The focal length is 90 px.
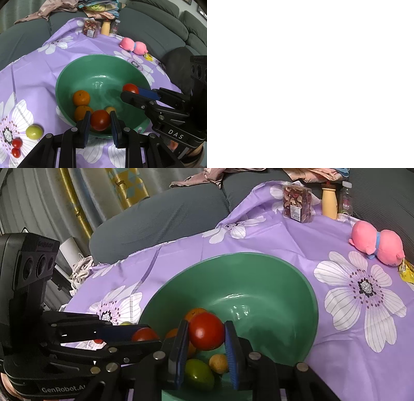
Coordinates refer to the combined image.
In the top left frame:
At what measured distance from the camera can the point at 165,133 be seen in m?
0.060

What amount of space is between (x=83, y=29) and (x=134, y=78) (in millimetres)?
486

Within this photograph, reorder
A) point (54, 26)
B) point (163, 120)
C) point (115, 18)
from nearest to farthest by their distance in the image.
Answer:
point (163, 120) → point (54, 26) → point (115, 18)

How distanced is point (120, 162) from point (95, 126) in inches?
4.06

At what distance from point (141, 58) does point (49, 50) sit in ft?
1.713

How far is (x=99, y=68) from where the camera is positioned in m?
0.253

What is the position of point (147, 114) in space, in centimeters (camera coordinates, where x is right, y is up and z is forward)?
(5.7, -3.8, 9.5)

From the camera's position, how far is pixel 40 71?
0.249 metres

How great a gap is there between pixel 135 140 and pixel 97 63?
0.216m

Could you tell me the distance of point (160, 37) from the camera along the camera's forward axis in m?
0.486

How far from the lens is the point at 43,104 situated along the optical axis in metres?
0.164

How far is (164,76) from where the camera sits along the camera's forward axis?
444mm

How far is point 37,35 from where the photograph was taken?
335 mm

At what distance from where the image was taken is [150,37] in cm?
51.6

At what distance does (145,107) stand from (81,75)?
18.4 centimetres

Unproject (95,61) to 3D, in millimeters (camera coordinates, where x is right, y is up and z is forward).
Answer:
(-23, 63, 237)

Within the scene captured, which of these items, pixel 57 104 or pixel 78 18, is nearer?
pixel 57 104

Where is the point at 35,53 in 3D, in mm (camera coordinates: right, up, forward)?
(-341, 167, 319)

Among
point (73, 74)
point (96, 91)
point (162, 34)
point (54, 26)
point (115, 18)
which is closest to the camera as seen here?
point (73, 74)

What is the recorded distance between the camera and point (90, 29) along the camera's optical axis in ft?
1.541

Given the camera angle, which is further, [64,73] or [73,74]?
[73,74]

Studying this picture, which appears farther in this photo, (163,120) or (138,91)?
(138,91)

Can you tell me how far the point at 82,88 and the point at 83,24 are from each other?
480 millimetres
